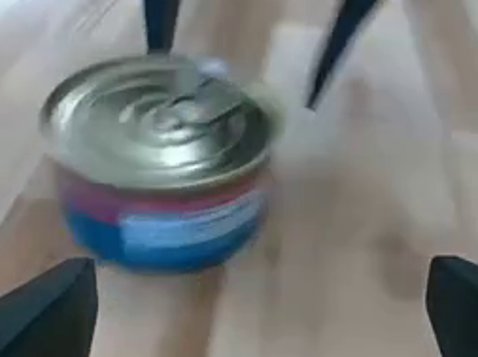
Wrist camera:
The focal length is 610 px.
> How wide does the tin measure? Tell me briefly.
7.0cm, roughly.
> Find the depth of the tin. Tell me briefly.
Approximately 19.2cm.
